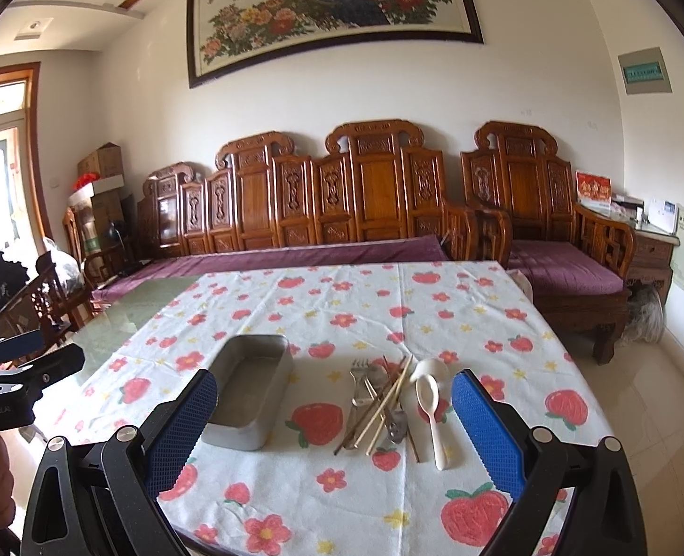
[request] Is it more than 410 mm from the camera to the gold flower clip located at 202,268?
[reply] No gold flower clip in view, so I can't say.
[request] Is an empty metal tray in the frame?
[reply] yep
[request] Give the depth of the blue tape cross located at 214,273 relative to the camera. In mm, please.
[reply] I don't see the blue tape cross anywhere in the frame.
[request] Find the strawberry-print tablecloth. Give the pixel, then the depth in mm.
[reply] 383,314, 622 mm
